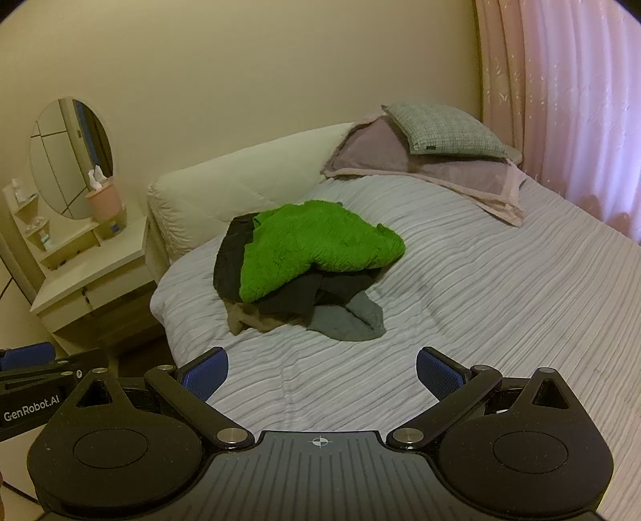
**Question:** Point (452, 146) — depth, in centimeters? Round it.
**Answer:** Around 87 centimeters.

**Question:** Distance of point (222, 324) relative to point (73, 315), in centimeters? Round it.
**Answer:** ~77 centimeters

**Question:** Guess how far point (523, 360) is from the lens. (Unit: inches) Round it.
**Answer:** 19 inches, roughly.

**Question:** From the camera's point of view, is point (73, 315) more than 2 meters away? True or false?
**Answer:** False.

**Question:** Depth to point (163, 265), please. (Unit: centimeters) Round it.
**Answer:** About 115 centimeters.

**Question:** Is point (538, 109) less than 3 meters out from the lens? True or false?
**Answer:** True.

